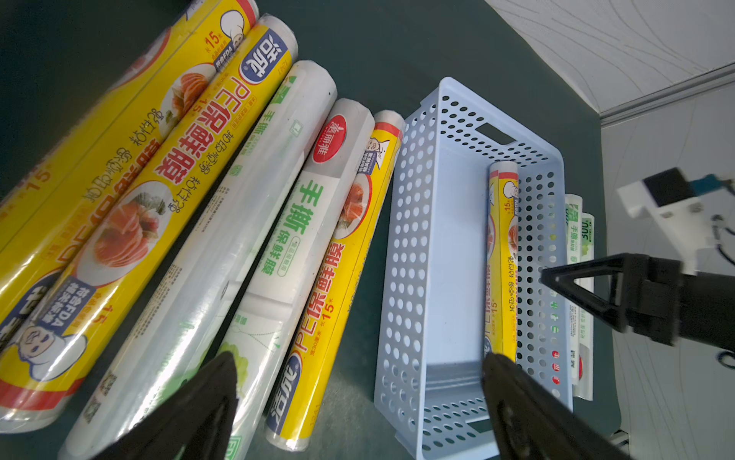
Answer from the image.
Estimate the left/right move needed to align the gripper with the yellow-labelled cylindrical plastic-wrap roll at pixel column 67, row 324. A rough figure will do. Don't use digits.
left: seventeen centimetres
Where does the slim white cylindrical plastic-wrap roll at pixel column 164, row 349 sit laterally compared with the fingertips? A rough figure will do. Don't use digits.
left: twelve centimetres
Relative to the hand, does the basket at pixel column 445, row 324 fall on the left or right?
right
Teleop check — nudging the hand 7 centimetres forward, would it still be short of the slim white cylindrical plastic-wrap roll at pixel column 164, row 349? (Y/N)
N
